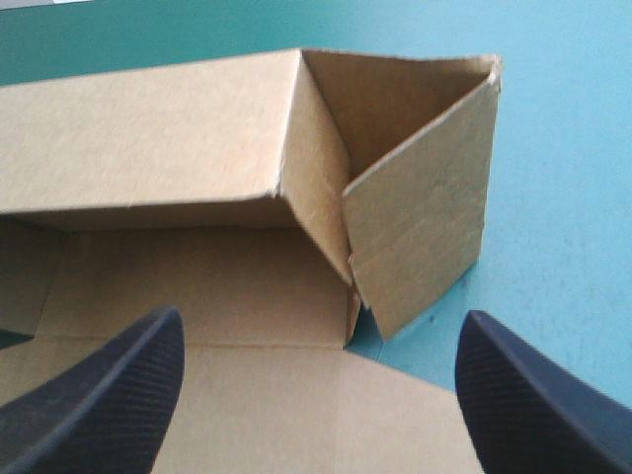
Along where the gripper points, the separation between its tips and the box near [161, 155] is 17.7 cm.
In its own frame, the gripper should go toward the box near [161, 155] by 9.2 cm left and 0.4 cm up.
